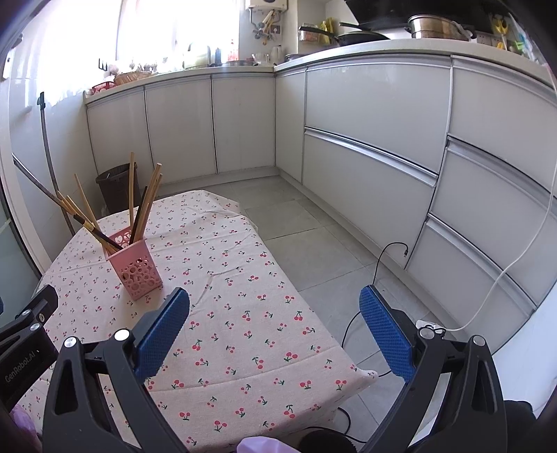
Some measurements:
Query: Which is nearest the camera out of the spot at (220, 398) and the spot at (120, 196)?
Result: The spot at (220, 398) is nearer.
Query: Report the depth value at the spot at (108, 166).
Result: 0.986 metres from the camera.
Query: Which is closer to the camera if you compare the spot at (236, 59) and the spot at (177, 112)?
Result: The spot at (177, 112) is the nearer one.
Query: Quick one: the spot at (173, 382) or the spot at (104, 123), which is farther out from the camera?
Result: I'd go with the spot at (104, 123).
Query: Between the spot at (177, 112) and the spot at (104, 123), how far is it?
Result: I get 0.474 metres.
